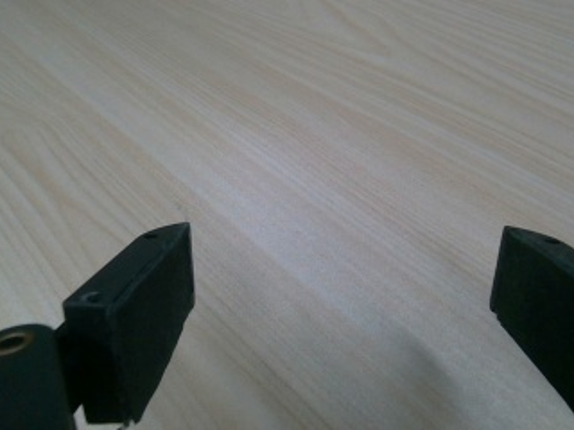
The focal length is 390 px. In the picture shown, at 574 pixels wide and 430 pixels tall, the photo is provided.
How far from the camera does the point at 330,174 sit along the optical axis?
0.163 m

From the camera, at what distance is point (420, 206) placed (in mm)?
152

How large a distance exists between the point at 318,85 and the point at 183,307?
0.140 meters

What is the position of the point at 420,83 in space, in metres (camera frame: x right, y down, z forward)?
(0.068, -0.067, 0.194)

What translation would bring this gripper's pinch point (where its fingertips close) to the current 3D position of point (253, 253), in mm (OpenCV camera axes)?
(-26, 8, 32)

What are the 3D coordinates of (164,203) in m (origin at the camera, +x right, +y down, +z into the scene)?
(-0.049, -0.005, 0.157)

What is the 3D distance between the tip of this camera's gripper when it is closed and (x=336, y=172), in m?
0.057

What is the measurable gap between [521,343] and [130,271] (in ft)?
0.262

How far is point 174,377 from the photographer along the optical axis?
0.121 m

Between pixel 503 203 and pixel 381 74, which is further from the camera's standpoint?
pixel 381 74

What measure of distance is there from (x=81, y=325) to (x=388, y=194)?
12.1 cm

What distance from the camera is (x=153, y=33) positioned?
224 millimetres

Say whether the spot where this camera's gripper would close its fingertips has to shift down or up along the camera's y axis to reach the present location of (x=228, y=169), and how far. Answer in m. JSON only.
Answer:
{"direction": "up", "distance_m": 0.026}

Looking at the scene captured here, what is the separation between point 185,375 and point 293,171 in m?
0.087

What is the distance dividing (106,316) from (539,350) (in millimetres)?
79

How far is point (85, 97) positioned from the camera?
19.5cm

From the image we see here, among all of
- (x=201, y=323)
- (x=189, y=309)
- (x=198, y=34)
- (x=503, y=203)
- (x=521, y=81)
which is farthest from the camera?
(x=198, y=34)

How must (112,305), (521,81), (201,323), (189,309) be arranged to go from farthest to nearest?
(521,81), (201,323), (189,309), (112,305)

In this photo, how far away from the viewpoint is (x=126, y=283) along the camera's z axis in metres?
0.070

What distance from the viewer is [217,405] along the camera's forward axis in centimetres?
11.6

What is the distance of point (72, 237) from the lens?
150mm

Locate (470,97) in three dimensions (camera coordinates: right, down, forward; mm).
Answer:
(91, -58, 188)

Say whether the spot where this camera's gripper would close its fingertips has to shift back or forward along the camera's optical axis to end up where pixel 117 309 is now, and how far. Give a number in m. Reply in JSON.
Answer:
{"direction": "back", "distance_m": 0.047}

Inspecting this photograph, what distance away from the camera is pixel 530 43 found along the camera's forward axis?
212 mm

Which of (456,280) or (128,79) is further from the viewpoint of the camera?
(128,79)

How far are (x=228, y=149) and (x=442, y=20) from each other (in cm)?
15.5

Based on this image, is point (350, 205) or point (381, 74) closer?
point (350, 205)
